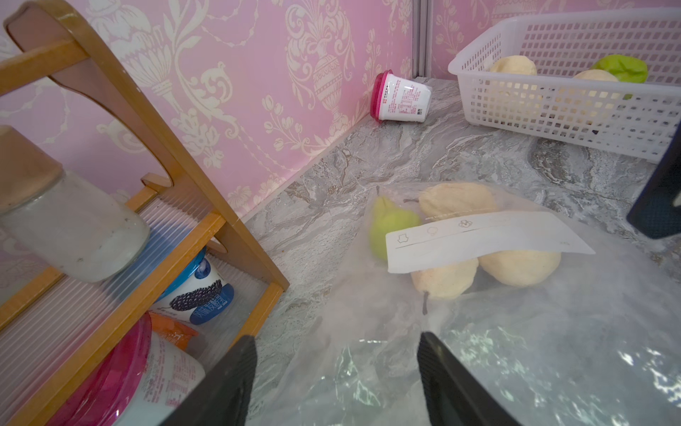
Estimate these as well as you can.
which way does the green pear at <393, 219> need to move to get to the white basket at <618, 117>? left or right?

right

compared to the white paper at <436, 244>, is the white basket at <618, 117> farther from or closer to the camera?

farther

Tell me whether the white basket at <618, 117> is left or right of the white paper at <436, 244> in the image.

right

